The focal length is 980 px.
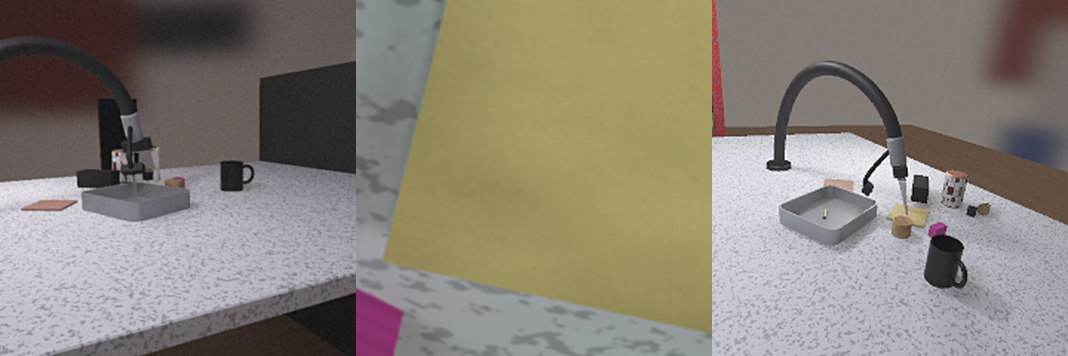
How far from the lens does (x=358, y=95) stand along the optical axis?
0.139 m

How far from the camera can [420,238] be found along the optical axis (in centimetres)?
16.0

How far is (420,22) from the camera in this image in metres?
0.122

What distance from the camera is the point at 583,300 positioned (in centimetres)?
17.3
